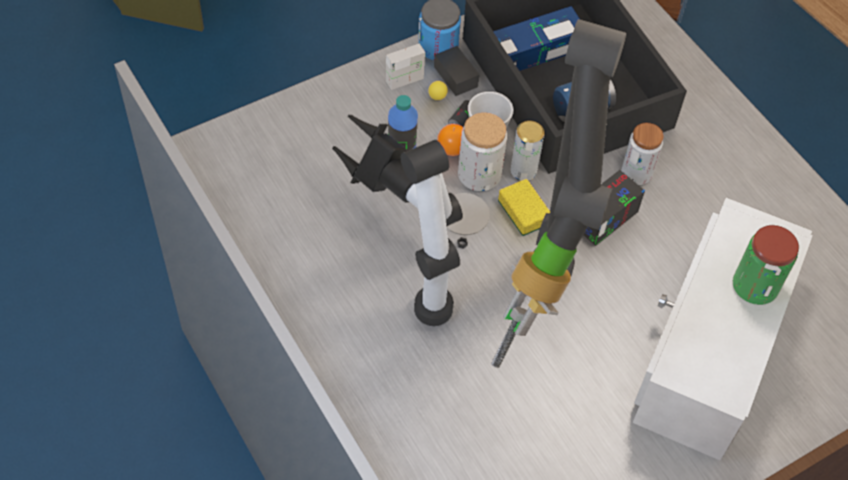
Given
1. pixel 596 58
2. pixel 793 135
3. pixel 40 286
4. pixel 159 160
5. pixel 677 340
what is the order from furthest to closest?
1. pixel 793 135
2. pixel 40 286
3. pixel 159 160
4. pixel 677 340
5. pixel 596 58

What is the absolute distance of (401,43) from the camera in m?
2.682

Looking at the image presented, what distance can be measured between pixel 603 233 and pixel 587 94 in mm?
689

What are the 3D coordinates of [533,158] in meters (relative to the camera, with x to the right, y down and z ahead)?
(0.215, -0.160, 2.425)

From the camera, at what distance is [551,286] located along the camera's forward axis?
72.03 inches

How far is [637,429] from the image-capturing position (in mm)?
2196

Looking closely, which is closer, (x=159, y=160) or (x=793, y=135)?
(x=159, y=160)

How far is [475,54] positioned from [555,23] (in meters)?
0.182

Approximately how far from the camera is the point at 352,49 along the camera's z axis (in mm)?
3669

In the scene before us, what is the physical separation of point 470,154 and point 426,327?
13.71 inches

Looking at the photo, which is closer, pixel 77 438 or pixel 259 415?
pixel 259 415

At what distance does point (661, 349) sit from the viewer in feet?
6.965

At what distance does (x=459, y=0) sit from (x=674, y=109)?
142.1cm

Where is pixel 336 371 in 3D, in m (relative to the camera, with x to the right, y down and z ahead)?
(-0.158, 0.238, 2.237)

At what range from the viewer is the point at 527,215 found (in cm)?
240.0

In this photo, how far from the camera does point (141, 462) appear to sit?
2925mm

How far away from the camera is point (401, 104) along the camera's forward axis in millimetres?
2405
